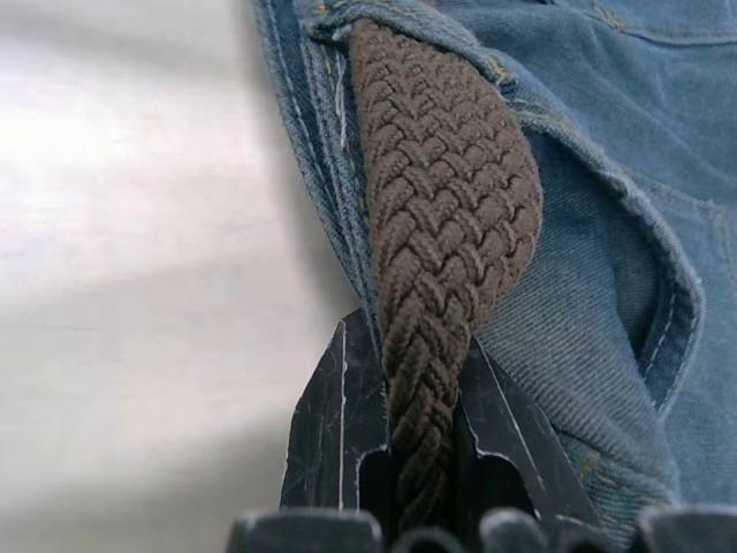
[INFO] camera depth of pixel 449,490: 0.064 m.
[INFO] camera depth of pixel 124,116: 0.116 m.
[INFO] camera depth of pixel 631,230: 0.120 m.
